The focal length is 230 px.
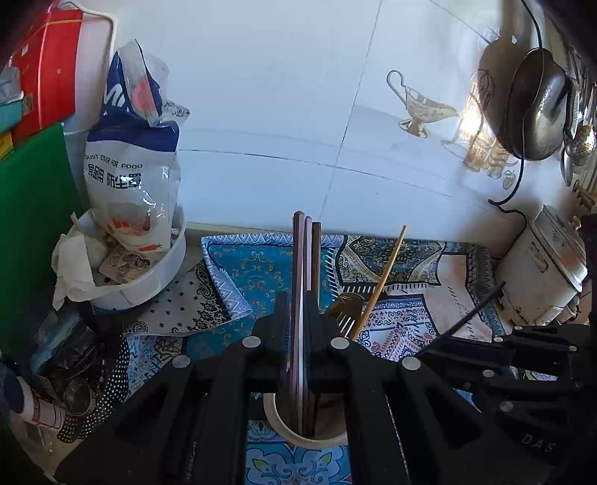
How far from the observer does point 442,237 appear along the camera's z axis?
0.418 m

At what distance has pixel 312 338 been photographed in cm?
8.3

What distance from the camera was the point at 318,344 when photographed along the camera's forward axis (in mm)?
79

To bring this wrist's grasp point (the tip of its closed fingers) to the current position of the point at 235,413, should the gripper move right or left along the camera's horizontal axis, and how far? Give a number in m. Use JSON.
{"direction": "left", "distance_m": 0.017}

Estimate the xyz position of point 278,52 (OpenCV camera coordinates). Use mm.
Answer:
(-24, -217, 199)

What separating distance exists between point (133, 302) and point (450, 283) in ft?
1.893

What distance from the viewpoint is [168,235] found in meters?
0.231

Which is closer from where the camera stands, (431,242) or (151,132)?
(151,132)

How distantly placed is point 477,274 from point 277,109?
0.542 metres

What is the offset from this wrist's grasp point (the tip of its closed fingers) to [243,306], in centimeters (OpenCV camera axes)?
(-7.4, 5.3, 16.0)

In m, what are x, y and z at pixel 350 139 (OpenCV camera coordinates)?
(0.069, -0.135, 0.283)

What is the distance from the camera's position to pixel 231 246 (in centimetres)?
36.3

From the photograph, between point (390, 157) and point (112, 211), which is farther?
point (390, 157)

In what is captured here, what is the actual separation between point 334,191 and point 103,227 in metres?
0.351

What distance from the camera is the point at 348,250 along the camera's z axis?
397 millimetres

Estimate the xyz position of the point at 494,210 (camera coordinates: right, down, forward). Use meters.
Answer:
(0.440, -0.067, 0.373)

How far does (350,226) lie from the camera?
384 mm

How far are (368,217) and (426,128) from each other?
177 millimetres

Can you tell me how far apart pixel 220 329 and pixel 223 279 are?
71 mm

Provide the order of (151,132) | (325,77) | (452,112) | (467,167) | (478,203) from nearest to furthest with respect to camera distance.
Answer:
(151,132), (325,77), (452,112), (467,167), (478,203)

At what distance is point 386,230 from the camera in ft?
1.298

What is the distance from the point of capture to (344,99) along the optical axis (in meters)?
0.244

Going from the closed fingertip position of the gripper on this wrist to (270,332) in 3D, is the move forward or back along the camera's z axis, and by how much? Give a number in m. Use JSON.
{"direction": "back", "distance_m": 0.044}

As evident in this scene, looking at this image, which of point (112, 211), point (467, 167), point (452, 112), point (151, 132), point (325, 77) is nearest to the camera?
point (151, 132)

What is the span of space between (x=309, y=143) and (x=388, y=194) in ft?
0.508

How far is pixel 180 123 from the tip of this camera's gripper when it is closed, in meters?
0.193

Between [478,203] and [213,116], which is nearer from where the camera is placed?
[213,116]
